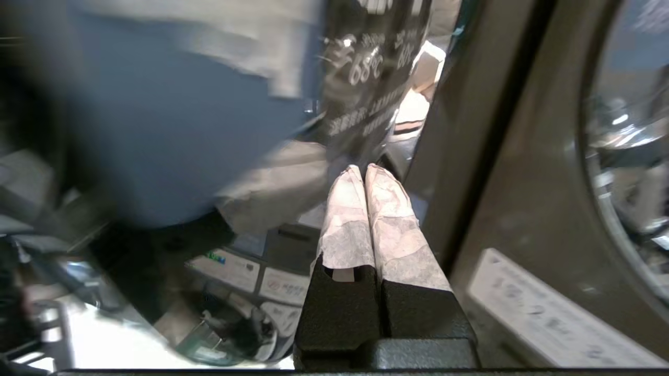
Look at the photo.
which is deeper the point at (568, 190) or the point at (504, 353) The point at (504, 353)
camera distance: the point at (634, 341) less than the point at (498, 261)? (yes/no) Yes
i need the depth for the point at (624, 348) 36.9 cm
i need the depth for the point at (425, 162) 54.8 cm
